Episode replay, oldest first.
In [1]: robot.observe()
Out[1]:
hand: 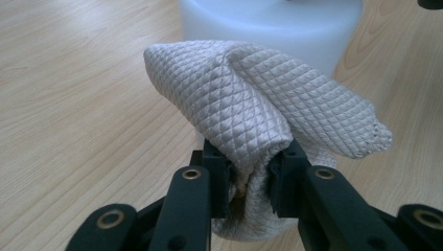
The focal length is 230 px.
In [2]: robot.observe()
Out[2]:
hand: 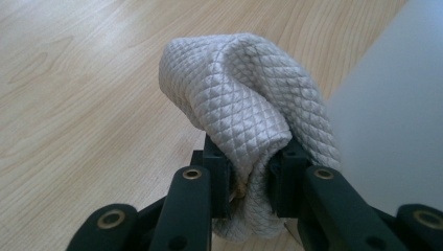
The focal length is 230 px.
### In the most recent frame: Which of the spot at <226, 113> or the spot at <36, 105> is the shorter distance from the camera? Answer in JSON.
{"estimate": "spot at <226, 113>"}

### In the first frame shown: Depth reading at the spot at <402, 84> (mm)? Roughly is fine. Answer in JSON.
{"estimate_mm": 241}

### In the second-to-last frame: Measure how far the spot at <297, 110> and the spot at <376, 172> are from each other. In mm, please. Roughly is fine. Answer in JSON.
{"estimate_mm": 148}

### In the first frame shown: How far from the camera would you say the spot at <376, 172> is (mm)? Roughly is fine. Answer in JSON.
{"estimate_mm": 182}

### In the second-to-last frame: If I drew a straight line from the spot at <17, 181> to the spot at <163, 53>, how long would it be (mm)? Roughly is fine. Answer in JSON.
{"estimate_mm": 177}

